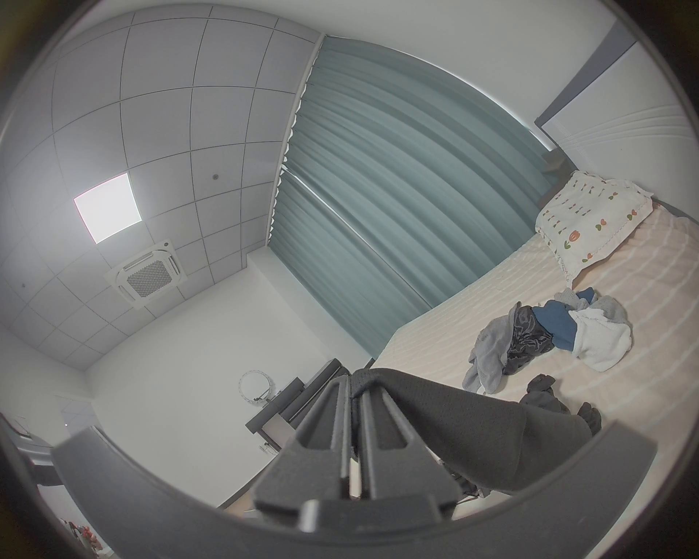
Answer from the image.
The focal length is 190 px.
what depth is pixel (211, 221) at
About 2.05 m
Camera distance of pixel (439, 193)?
About 1.36 m
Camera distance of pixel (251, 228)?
About 2.79 m
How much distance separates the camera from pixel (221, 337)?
About 2.64 m
